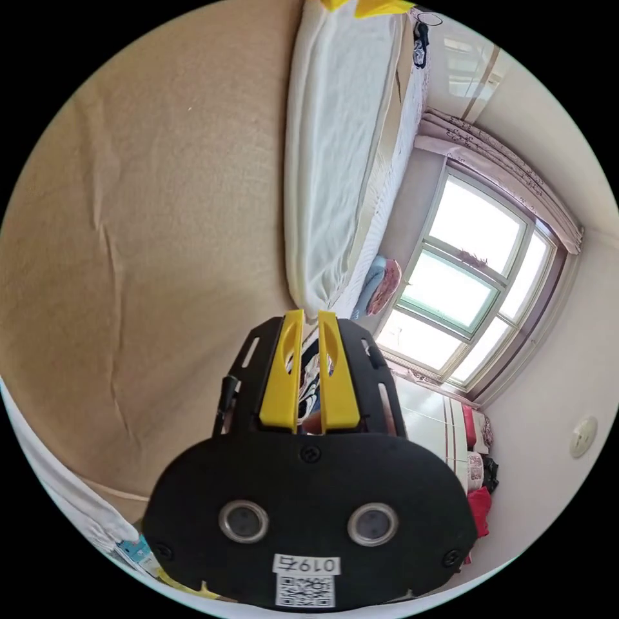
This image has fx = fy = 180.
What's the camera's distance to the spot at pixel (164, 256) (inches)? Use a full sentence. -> The spot at pixel (164, 256) lies at roughly 3.0 inches from the camera.
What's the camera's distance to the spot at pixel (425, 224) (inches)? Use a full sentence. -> The spot at pixel (425, 224) lies at roughly 83.2 inches from the camera.
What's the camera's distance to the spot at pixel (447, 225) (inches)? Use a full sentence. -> The spot at pixel (447, 225) lies at roughly 86.0 inches from the camera.
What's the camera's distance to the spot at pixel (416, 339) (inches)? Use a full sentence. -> The spot at pixel (416, 339) lies at roughly 129.7 inches from the camera.
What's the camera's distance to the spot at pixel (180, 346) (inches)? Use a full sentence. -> The spot at pixel (180, 346) lies at roughly 4.3 inches from the camera.
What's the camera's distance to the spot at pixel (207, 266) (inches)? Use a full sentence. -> The spot at pixel (207, 266) lies at roughly 4.3 inches from the camera.
